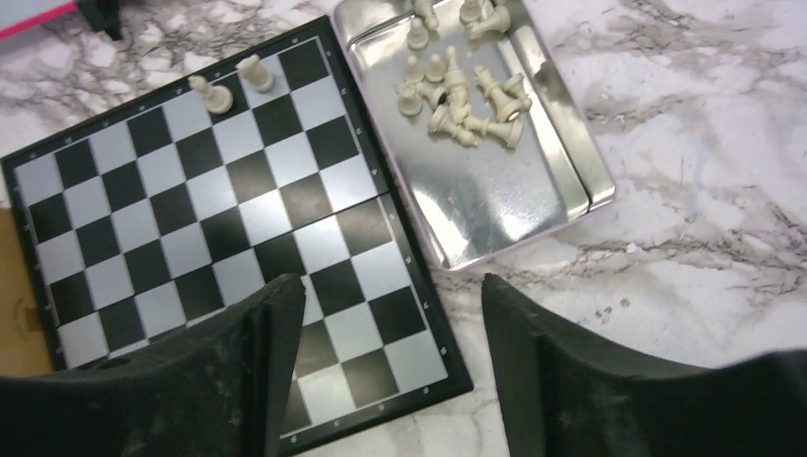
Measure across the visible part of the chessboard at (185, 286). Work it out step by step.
Actual span ~ 27.7 cm
Endpoints: (48, 340), (400, 202)
Span in the image = sqrt((400 - 48)**2 + (340 - 202)**2) = 378 px
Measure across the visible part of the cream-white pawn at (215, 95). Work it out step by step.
Actual span ~ 2.9 cm
Endpoints: (200, 76), (227, 110)
Span in the image = sqrt((227 - 200)**2 + (110 - 76)**2) = 43 px
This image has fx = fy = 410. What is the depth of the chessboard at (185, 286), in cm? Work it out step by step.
Depth = focal length * actual span / span in the image = 410 * 27.7 / 378 = 30.0 cm
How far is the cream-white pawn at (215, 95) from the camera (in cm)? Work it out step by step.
Depth = focal length * actual span / span in the image = 410 * 2.9 / 43 = 27.7 cm
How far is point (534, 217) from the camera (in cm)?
28.6
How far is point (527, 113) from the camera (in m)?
0.290
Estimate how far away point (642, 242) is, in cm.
27.9
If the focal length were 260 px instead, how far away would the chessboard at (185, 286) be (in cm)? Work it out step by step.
Depth = focal length * actual span / span in the image = 260 * 27.7 / 378 = 19.1 cm
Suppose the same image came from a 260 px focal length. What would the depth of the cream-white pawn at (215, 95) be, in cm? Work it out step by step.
Depth = focal length * actual span / span in the image = 260 * 2.9 / 43 = 17.5 cm
